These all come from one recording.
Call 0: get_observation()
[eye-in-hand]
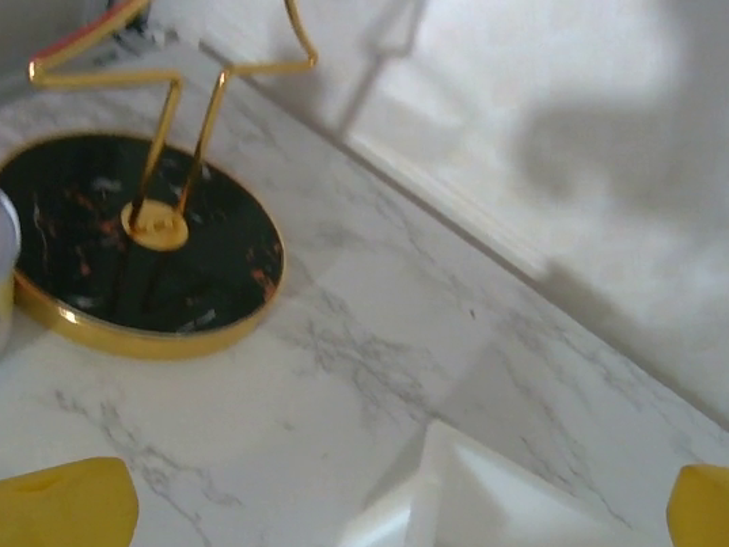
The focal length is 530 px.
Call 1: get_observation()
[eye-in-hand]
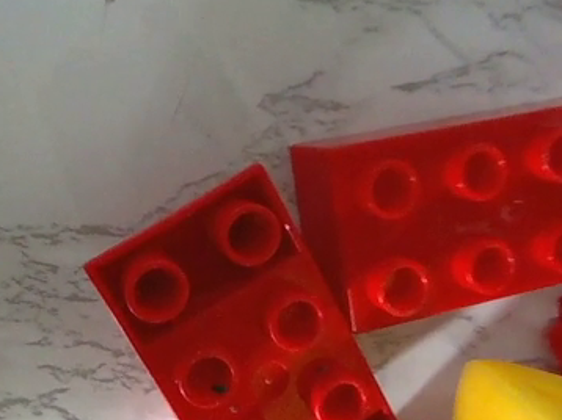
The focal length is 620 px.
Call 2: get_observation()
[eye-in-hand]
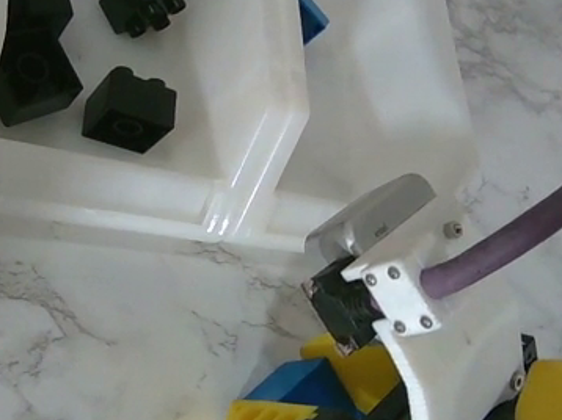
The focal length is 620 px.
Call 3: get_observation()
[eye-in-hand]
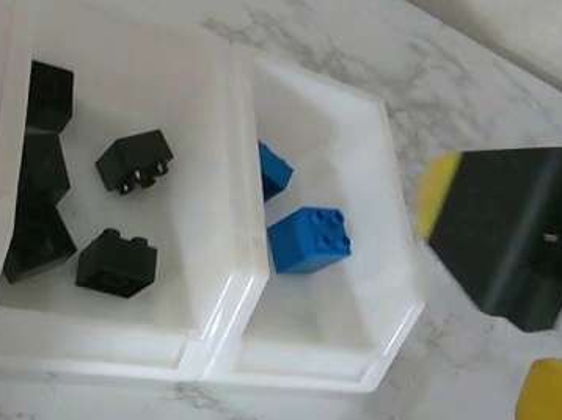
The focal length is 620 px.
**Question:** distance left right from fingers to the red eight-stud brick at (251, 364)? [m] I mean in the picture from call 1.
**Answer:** right: 0.007 m

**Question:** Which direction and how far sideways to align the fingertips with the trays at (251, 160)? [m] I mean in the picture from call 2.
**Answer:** right: 0.016 m

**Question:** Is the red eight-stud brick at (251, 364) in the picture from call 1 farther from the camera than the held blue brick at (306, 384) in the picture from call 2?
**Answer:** no

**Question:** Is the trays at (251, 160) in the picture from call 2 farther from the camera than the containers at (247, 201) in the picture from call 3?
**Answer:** no

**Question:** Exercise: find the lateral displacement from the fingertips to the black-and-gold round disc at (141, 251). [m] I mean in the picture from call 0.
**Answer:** left: 0.141 m

